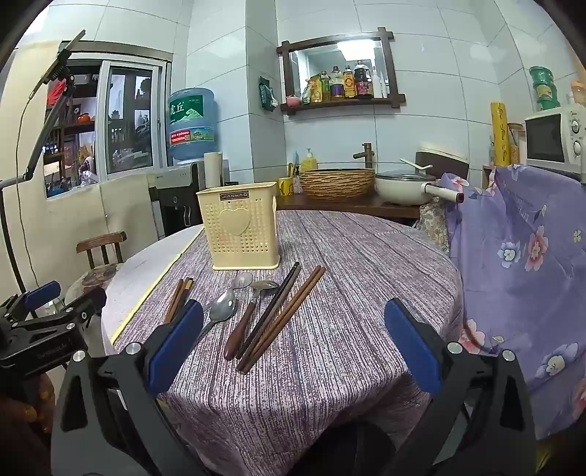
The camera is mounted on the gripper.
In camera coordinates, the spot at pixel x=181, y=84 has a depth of 108cm.
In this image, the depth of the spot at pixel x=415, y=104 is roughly 101cm.
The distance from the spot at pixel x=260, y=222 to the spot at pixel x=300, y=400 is 29cm.
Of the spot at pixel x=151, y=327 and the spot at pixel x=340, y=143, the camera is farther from the spot at pixel x=340, y=143.
